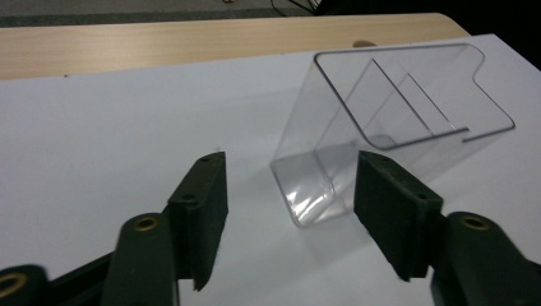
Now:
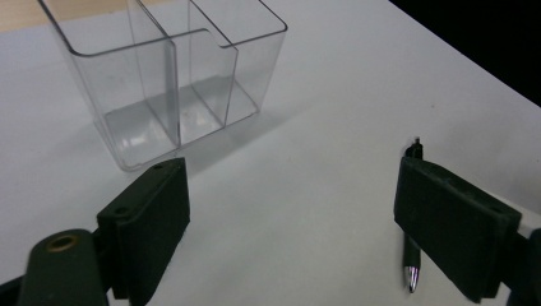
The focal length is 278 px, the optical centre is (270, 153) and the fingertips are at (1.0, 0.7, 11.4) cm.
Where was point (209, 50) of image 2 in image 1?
[453, 145]
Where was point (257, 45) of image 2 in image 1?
[484, 140]
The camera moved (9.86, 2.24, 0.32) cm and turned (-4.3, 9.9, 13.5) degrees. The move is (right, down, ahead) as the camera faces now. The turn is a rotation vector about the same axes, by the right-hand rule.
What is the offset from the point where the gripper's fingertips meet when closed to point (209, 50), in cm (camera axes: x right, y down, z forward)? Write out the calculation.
In image 1: (453, 145)
Lens distortion: small
Corrected for the turn = (453, 145) rotated by (4.3, -9.9, -13.5) degrees = (384, 92)
Disparity in x = 384 - 209 = 175 px
Pixels from centre = 384 - 270 = 114 px
Depth = (focal length · move right - pixels from centre · move ahead) / disparity = (278 · 9.86 - 114 · 0.32) / 175 = (2741.08 - 36.48) / 175 = 2704.6 / 175 = 15.5 cm
Right of the camera = (x - centre x) · depth / focal length = (209 - 270) · 15.5 / 278 = -3.4 cm
Down from the camera = (y - centre y) · depth / focal length = (50 - 153) · 15.5 / 278 = -5.7 cm
From the fingertips = (right, down, depth) - fingertips = (-3.4, -5.7, 15.5) - (1.0, 0.7, 11.4) = (-4.4, -6.4, 4.1) cm
Is that point where the fingertips would close? no
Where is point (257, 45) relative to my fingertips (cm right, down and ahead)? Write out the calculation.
In image 1: (484, 140)
Lens distortion: small
Corrected for the turn = (484, 140) rotated by (4.3, -9.9, -13.5) degrees = (408, 82)
Disparity in x = 408 - 257 = 151 px
Pixels from centre = 408 - 270 = 138 px
Depth = (focal length · move right - pixels from centre · move ahead) / disparity = (278 · 9.86 - 138 · 0.32) / 151 = (2741.08 - 44.16) / 151 = 2696.92 / 151 = 17.9 cm
Right of the camera = (x - centre x) · depth / focal length = (257 - 270) · 17.9 / 278 = -0.8 cm
Down from the camera = (y - centre y) · depth / focal length = (45 - 153) · 17.9 / 278 = -7.0 cm
From the fingertips = (right, down, depth) - fingertips = (-0.8, -7.0, 17.9) - (1.0, 0.7, 11.4) = (-1.8, -7.7, 6.5) cm
Is that point where the fingertips would close? no
